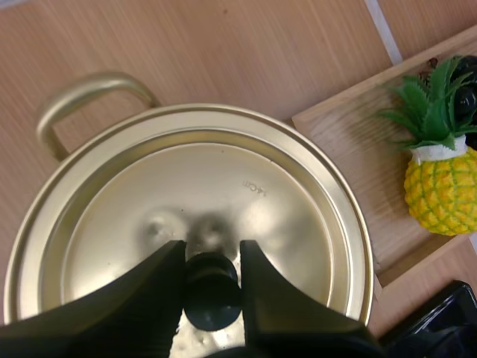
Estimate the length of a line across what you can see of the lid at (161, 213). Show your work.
True span ≈ 16.2 cm
Edge pixels: (28, 213), (361, 213)
Span in the image = 361 - 28 = 333 px
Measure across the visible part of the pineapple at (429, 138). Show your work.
True span ≈ 11.4 cm
Edge pixels: (422, 81), (442, 233)
Span in the image = √((442 - 422)² + (233 - 81)²) = 153 px
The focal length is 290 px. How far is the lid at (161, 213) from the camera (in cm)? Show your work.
Depth = focal length × true span / span in the image = 290 × 16.2 / 333 = 14.1 cm
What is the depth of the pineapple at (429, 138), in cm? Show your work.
Depth = focal length × true span / span in the image = 290 × 11.4 / 153 = 21.6 cm
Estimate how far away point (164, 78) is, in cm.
21.2
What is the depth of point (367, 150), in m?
0.244
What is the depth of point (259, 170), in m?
0.149
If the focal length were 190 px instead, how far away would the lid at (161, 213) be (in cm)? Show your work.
Depth = focal length × true span / span in the image = 190 × 16.2 / 333 = 9.2 cm
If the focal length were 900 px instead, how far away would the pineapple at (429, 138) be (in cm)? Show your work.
Depth = focal length × true span / span in the image = 900 × 11.4 / 153 = 67.1 cm
